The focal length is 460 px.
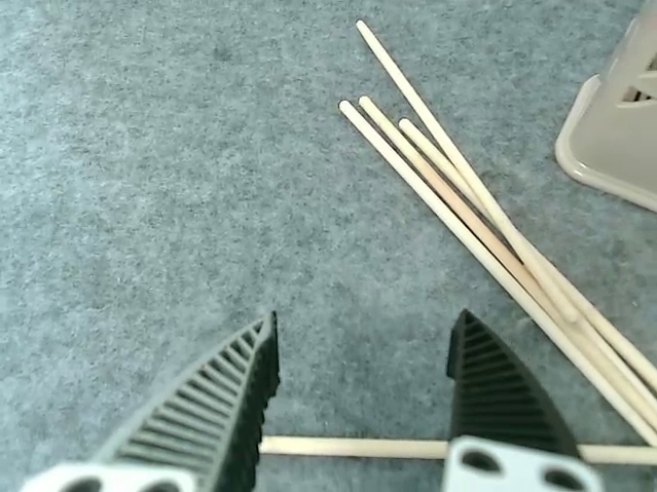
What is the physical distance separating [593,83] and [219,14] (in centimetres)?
20.6

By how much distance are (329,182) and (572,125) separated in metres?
0.120

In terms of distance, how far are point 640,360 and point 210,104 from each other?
8.76 inches

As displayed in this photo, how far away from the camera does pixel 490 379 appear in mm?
96

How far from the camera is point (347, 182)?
0.216 metres

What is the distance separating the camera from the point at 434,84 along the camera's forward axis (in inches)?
9.56

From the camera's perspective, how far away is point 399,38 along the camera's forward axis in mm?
259

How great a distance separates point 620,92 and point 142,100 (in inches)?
8.64

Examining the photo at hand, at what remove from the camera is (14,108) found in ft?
0.809

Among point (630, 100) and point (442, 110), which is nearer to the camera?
point (630, 100)

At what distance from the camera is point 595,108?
201 mm

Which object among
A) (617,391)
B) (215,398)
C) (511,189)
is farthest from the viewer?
(511,189)

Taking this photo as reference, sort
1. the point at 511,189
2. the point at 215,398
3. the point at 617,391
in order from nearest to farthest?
the point at 215,398
the point at 617,391
the point at 511,189

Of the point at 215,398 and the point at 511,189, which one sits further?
the point at 511,189

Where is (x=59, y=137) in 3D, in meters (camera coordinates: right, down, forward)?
(-0.137, -0.055, 0.237)

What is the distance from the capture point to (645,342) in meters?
0.184

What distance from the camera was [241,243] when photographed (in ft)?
0.676

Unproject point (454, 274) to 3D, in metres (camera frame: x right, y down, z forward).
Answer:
(0.054, 0.012, 0.197)

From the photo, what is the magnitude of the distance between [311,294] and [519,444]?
0.125 metres

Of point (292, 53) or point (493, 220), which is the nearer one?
point (493, 220)

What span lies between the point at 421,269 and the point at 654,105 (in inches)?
4.30

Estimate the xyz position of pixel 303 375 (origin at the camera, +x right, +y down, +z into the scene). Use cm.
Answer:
(-1.0, 5.1, 18.3)

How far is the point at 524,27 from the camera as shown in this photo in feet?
0.854
